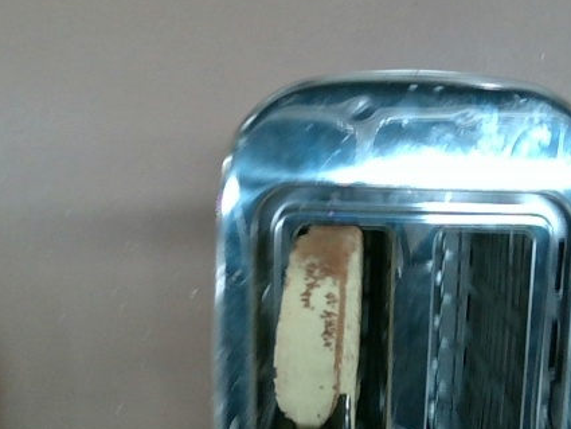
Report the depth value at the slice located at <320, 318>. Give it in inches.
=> Roughly 5.1 in
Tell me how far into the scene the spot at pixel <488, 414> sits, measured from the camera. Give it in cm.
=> Roughly 23.9 cm
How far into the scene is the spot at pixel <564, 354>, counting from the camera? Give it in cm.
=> Roughly 18.5 cm
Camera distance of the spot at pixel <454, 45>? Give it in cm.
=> Roughly 34.7 cm
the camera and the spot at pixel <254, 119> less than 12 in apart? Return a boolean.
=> True
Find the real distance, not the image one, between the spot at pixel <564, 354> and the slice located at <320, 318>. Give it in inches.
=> Roughly 4.6 in
